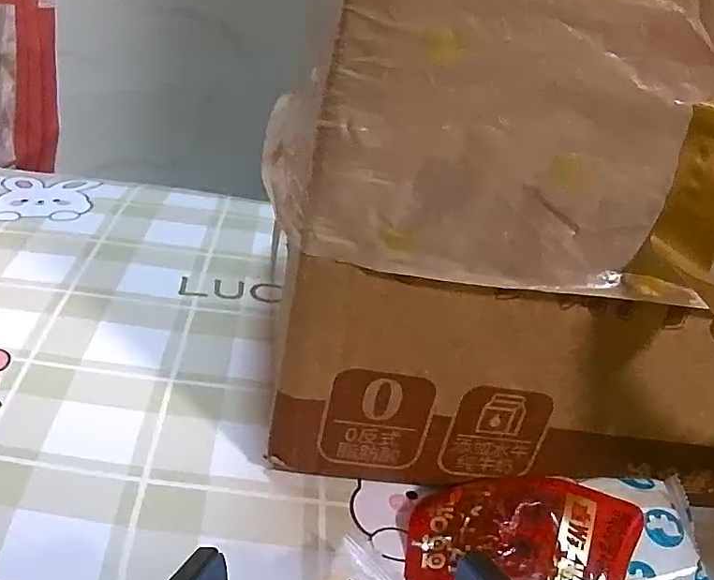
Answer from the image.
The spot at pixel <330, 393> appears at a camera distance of 23.6 centimetres.
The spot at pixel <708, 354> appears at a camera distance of 23.7 centimetres.
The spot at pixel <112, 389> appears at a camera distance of 28.1 centimetres.
